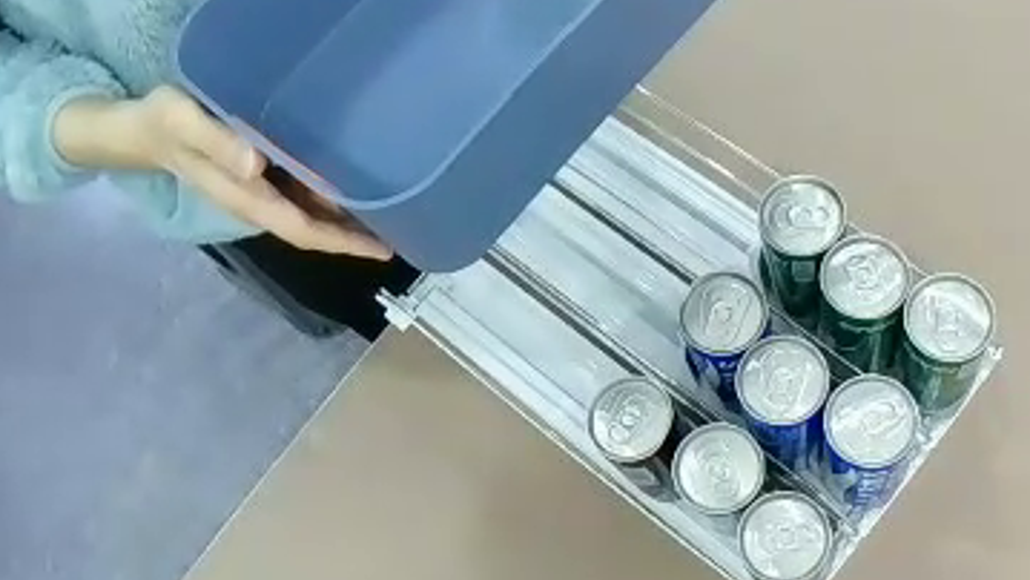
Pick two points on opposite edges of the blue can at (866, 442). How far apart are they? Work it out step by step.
Actual span ≈ 5.0 cm
Endpoints: (824, 442), (916, 442)
Apparent span = 916 - 824 = 92 px
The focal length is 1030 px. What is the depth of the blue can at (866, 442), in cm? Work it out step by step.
Depth = focal length * actual span / apparent span = 1030 * 5.0 / 92 = 56.0 cm
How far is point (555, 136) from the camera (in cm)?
50.9
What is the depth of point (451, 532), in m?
0.726
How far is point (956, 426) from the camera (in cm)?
66.3
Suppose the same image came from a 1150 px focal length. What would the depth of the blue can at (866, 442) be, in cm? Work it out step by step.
Depth = focal length * actual span / apparent span = 1150 * 5.0 / 92 = 62.5 cm
